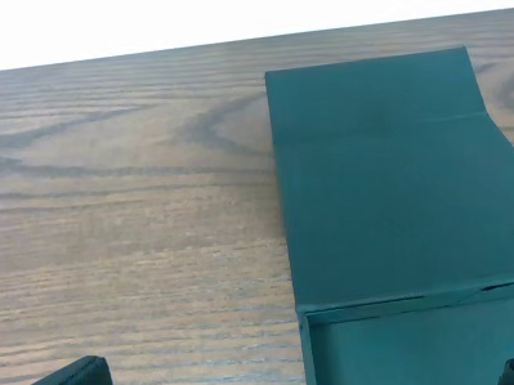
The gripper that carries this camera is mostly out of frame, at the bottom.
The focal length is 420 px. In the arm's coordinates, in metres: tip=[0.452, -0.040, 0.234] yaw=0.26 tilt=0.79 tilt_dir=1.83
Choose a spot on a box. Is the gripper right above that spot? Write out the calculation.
Box: pixel (447, 264)
Spot straight below the gripper: (299, 376)
Error right in the picture ≈ 0.096 m
Error up in the picture ≈ 0.070 m
Picture right, in the arm's axes = (cos(yaw), sin(yaw)) = (cos(0.26), sin(0.26)) = (0.966, 0.257)
Picture up, in the arm's axes = (-sin(yaw), cos(yaw)) = (-0.257, 0.966)
Move = error right × picture right + error up × picture up = 0.096 × (0.966, 0.257) + 0.070 × (-0.257, 0.966) = (0.075, 0.092) m
Goal = tip + move = (0.452, -0.040) + (0.075, 0.092) = (0.527, 0.052) m
Length of the move = √(0.075² + 0.092²) = 0.119 m
Lined up (within 0.02 m)? 0.119 ≥ 0.02, so no
